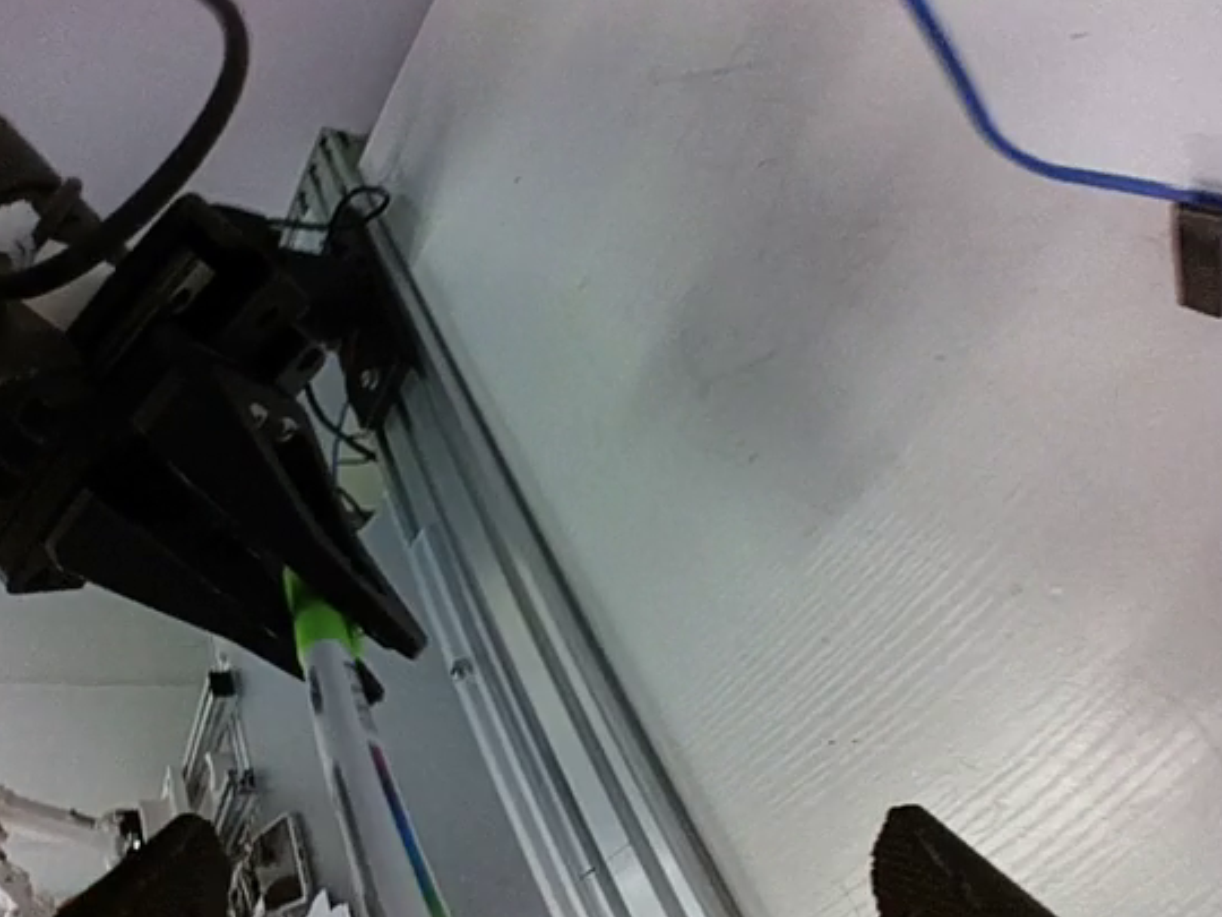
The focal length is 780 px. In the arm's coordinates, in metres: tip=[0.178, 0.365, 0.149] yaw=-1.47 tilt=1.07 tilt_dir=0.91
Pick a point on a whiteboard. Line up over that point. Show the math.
Whiteboard: at (1114, 53)
Going straight down, the gripper lands at: (1002, 712)
Gap right in the picture ≈ 0.069 m
Gap up in the picture ≈ 0.179 m
Picture right, in the arm's axes = (cos(yaw), sin(yaw)) = (cos(-1.47), sin(-1.47)) = (0.101, -0.995)
Picture up, in the arm's axes = (-sin(yaw), cos(yaw)) = (0.995, 0.101)
Move = gap right × picture right + gap up × picture up = 0.069 × (0.101, -0.995) + 0.179 × (0.995, 0.101) = (0.185, -0.051) m
New position = tip + move = (0.178, 0.365) + (0.185, -0.051) = (0.363, 0.314) m
Length of the move = √(0.185² + (-0.051)²) = 0.192 m
Lined up to begin with (within 0.02 m)? 0.192 ≥ 0.02, so no
